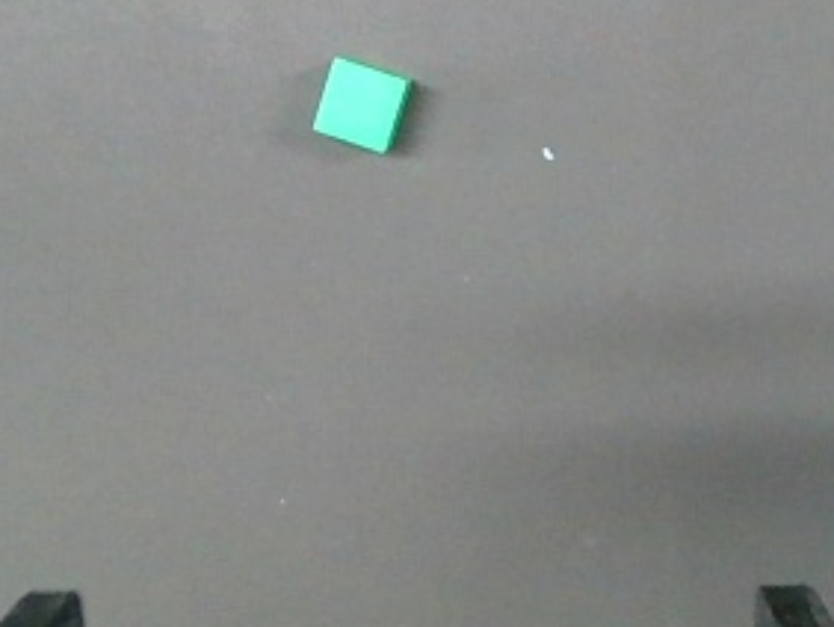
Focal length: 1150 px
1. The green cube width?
3.8 centimetres
